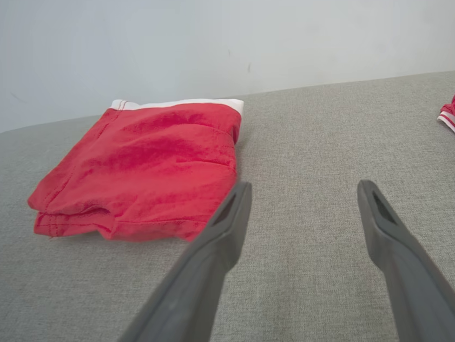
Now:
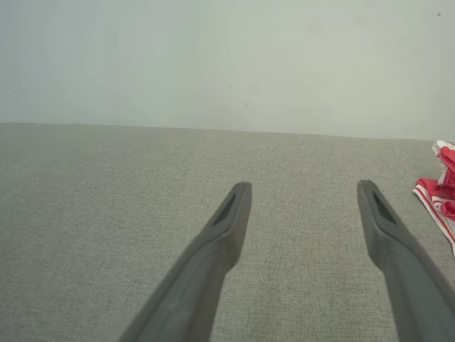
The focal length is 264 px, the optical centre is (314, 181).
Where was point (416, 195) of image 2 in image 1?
[442, 122]
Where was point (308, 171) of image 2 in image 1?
[323, 117]
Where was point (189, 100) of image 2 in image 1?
[190, 74]
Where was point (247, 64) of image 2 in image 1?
[241, 23]
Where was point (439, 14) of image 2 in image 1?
out of view
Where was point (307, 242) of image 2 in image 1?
[334, 183]
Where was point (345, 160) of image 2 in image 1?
[360, 101]
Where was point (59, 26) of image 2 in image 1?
[47, 21]
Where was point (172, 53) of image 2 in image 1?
[164, 27]
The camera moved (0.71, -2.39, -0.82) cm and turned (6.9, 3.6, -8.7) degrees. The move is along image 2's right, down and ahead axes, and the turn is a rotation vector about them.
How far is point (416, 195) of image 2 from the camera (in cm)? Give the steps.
Match in image 1: (442, 122)
Lens distortion: small
Corrected for the turn = (442, 122) rotated by (-6.9, -3.6, 8.7) degrees = (425, 174)
Shift in y = 174 − 195 = -21 px
Pixels from centre = 174 − 181 = -7 px
Depth = (focal length × move down − pixels from centre × move ahead) ÷ shift = (264 × (-2.39) − (-7) × (-0.82)) ÷ (-21) = (-630.96 − 5.74) ÷ (-21) = -636.7 ÷ (-21) = 30.3 cm
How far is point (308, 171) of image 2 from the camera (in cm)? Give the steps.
Match in image 1: (323, 117)
Lens distortion: small
Corrected for the turn = (323, 117) rotated by (-6.9, -3.6, 8.7) degrees = (313, 151)
Shift in y = 151 − 171 = -20 px
Pixels from centre = 151 − 181 = -30 px
Depth = (focal length × move down − pixels from centre × move ahead) ÷ shift = (264 × (-2.39) − (-30) × (-0.82)) ÷ (-20) = (-630.96 − 24.6) ÷ (-20) = -655.56 ÷ (-20) = 32.8 cm
